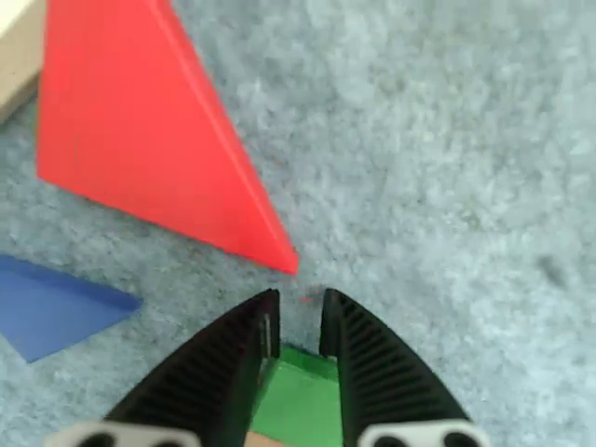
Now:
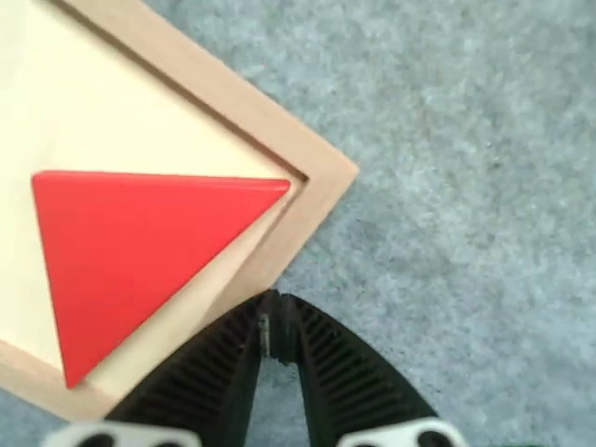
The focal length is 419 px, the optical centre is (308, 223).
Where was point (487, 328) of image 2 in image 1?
[357, 211]
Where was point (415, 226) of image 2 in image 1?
[314, 31]
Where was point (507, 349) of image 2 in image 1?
[371, 247]
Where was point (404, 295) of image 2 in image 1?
[272, 126]
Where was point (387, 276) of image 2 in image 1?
[259, 89]
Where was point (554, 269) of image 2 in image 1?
[462, 168]
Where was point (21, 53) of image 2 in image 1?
out of view
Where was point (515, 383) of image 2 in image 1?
[365, 291]
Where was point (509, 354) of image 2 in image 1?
[371, 254]
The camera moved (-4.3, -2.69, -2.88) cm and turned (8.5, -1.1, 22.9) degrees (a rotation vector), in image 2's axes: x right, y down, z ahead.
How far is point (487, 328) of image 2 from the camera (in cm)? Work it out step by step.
Match in image 1: (357, 211)
Lens distortion: small
With the camera's turn undone = (357, 211) rotated by (-8.5, 1.1, -22.9) degrees = (369, 252)
Disparity in x = 369 - 487 = -118 px
Pixels from centre = 369 - 308 = 61 px
Depth = (focal length * move right - pixels from centre * move ahead) / disparity = (419 * (-4.3) - 61 * (-2.88)) / (-118) = (-1801.7 - (-175.68)) / (-118) = -1626.02 / (-118) = 13.8 cm
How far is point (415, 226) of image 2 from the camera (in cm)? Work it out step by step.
Match in image 1: (314, 31)
Lens distortion: small
With the camera's turn undone = (314, 31) rotated by (-8.5, 1.1, -22.9) degrees = (262, 111)
Disparity in x = 262 - 415 = -153 px
Pixels from centre = 262 - 308 = -46 px
Depth = (focal length * move right - pixels from centre * move ahead) / disparity = (419 * (-4.3) - (-46) * (-2.88)) / (-153) = (-1801.7 - 132.48) / (-153) = -1934.18 / (-153) = 12.6 cm
